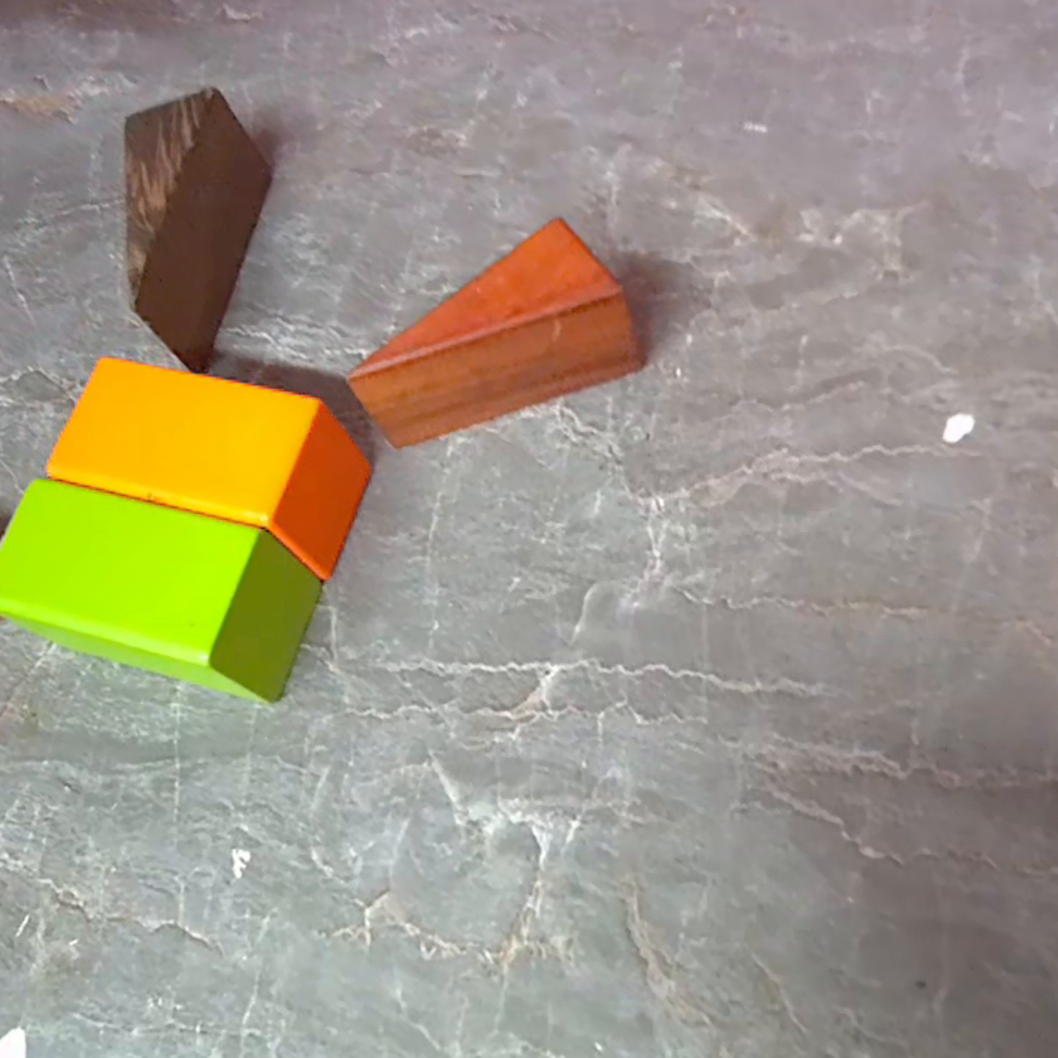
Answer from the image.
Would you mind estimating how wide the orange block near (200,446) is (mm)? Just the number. 30
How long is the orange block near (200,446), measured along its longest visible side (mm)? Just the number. 65
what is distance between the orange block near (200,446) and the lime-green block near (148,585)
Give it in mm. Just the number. 31
